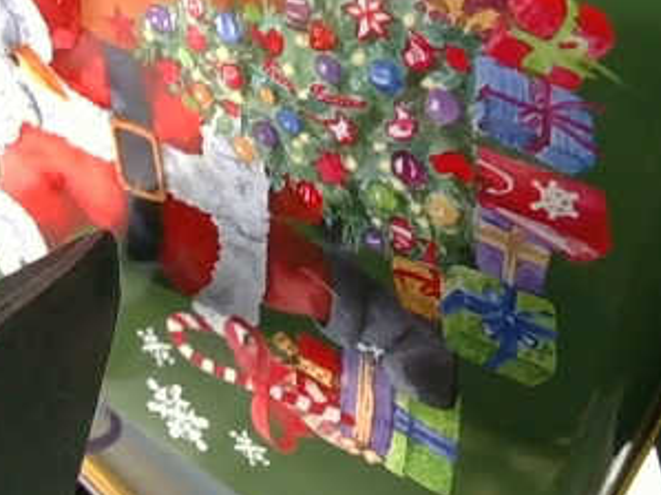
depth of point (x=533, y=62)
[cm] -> 8.5cm
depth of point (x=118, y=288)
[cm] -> 15.4cm
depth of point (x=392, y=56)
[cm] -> 9.5cm
